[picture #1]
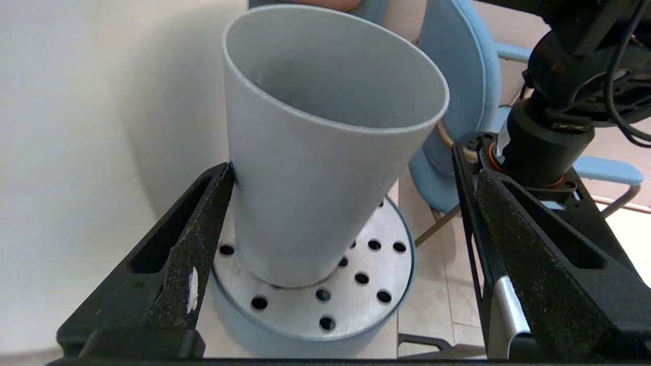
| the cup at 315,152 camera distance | 10 cm |
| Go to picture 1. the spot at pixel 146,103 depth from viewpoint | 12 cm |
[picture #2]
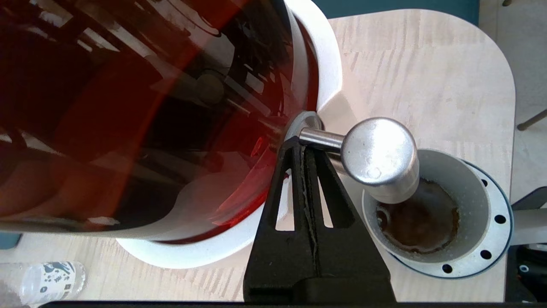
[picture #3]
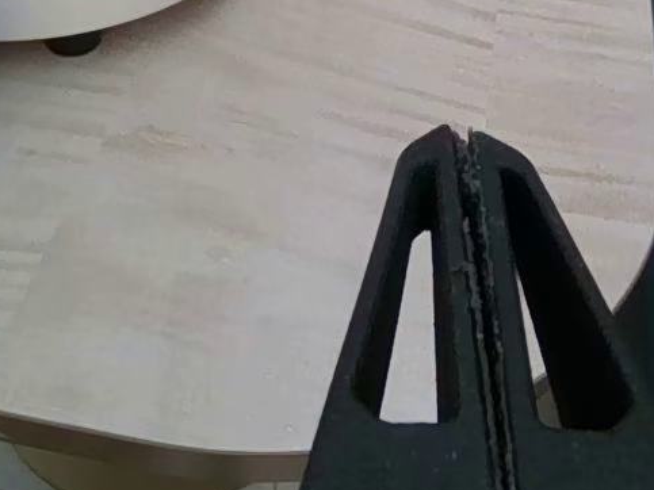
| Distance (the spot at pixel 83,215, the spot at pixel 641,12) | 25 cm |
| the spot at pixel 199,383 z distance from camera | 25 cm |
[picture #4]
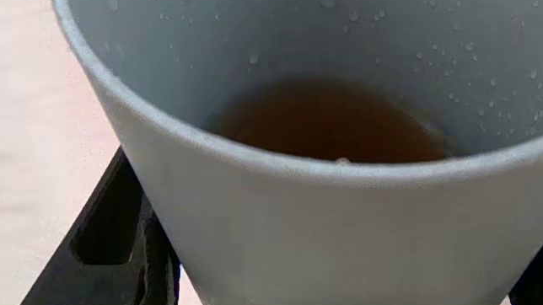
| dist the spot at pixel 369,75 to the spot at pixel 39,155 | 25 cm |
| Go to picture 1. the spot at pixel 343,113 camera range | 16 cm |
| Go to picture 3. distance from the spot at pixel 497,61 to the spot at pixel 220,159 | 12 cm |
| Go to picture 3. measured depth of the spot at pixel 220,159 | 30 cm |
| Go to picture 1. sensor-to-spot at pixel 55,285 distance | 14 cm |
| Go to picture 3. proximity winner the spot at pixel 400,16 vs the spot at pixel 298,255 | The spot at pixel 298,255 |
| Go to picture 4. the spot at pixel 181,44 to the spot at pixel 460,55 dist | 5 cm |
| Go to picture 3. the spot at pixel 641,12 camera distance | 37 cm |
